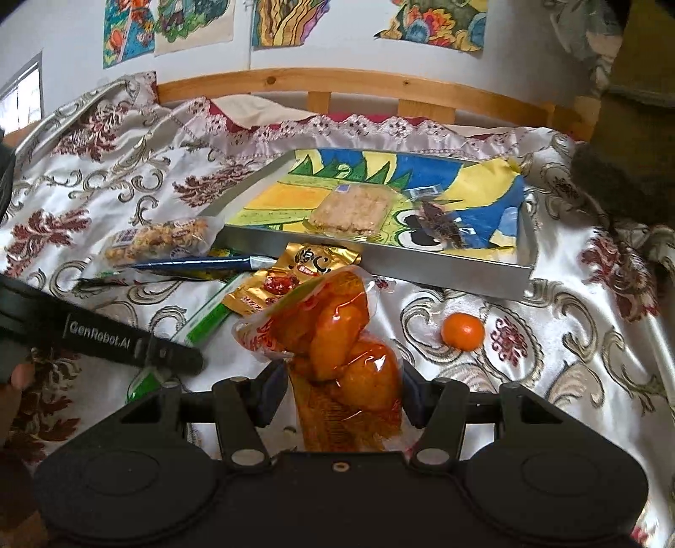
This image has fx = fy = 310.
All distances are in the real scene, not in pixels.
- How far is the spot at <259, 72> from the spot at <206, 220>? Roughly is fine. Answer in a sentence.
- They're about 48 centimetres apart.
- How far is the spot at <185, 366> from the spot at <457, 210>? Roughly is fine. Answer in a sentence.
- They're about 33 centimetres apart.
- How far is the spot at <472, 145> from the spot at <507, 497>? Roughly is fine. Answer in a sentence.
- They're about 57 centimetres apart.
- Tell me the depth offset from the spot at <451, 487> to the spot at <206, 220>. Roughly is fine. Tell me briefly.
- 24 centimetres behind.
